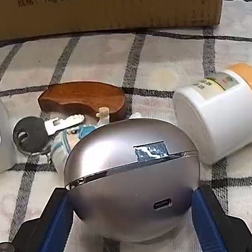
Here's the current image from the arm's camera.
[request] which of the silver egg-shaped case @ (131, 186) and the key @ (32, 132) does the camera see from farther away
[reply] The key is further away.
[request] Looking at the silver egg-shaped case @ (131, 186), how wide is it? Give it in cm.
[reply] It measures about 5.2 cm.
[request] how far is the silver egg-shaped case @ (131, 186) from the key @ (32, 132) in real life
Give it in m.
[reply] roughly 0.089 m
